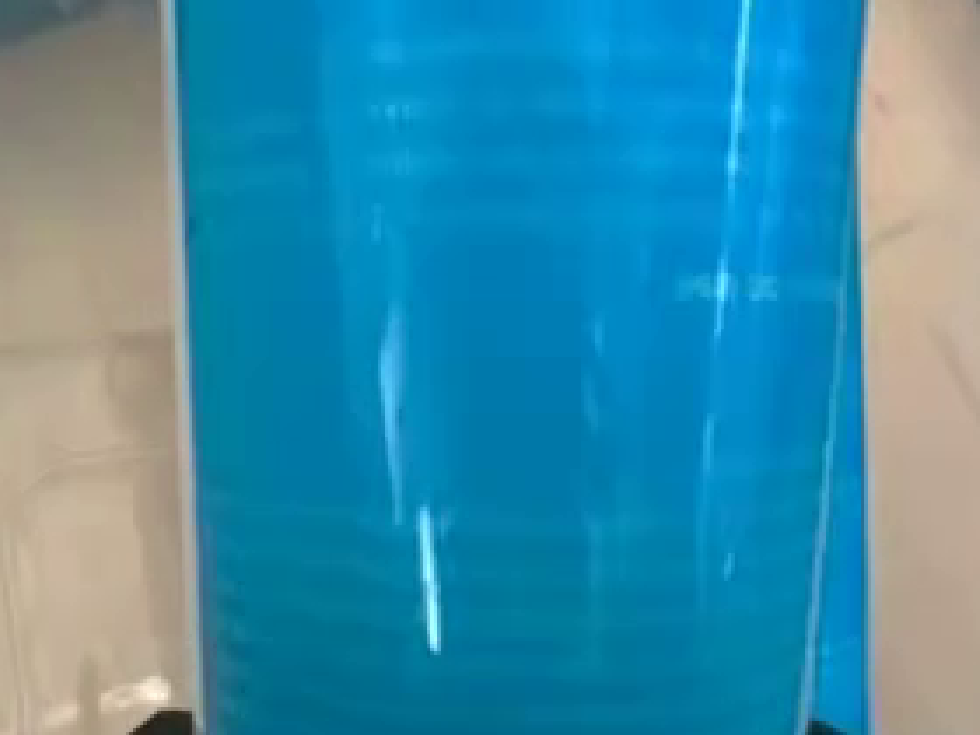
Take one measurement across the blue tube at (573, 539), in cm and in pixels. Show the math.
Actual size: about 4.1 cm
Edges: (197, 539), (817, 539)
Size in the image = 817 - 197 = 620 px
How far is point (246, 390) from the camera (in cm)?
7.0
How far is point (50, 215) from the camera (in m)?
0.231
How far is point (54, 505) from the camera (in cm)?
21.7
